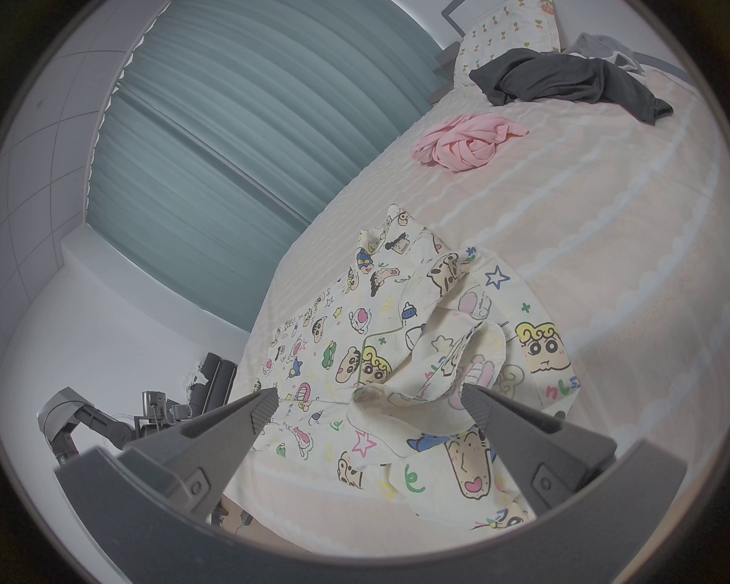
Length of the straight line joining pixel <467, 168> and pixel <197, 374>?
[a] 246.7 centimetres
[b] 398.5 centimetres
a
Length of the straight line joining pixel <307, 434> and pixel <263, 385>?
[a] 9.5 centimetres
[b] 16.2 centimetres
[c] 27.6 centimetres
c
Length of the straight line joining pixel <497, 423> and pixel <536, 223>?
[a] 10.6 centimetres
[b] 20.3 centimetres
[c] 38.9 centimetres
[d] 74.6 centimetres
b
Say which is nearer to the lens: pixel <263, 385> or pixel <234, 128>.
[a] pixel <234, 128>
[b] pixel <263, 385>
b
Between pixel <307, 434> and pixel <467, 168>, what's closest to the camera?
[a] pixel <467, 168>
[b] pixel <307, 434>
b
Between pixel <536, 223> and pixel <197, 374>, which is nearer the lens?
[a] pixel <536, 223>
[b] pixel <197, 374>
a
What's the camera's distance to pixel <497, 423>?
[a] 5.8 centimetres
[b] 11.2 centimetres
a
